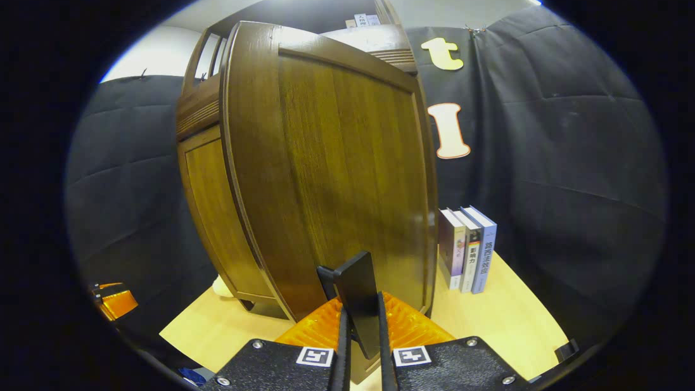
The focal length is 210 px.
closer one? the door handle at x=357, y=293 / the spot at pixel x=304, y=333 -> spot at pixel x=304, y=333
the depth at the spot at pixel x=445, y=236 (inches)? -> 20.3
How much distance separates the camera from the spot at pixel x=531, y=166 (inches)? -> 19.8
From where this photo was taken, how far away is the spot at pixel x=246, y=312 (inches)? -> 19.9
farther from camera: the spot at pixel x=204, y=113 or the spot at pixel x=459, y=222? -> spot at pixel x=459, y=222
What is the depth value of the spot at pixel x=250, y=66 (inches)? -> 3.9
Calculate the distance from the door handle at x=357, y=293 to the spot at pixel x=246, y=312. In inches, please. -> 25.0
